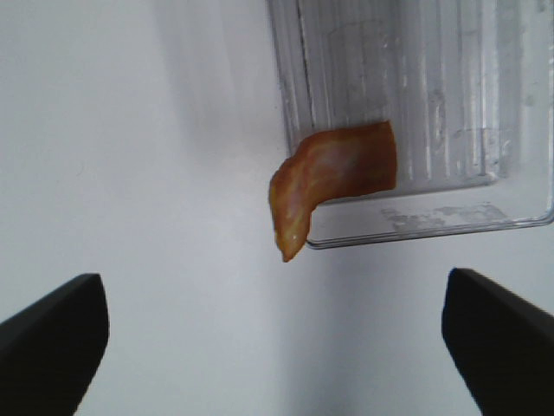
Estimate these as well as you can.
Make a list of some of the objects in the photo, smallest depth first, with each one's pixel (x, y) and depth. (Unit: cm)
clear plastic tray: [465, 87]; 25.3 cm
orange brown food piece: [352, 161]; 25.8 cm

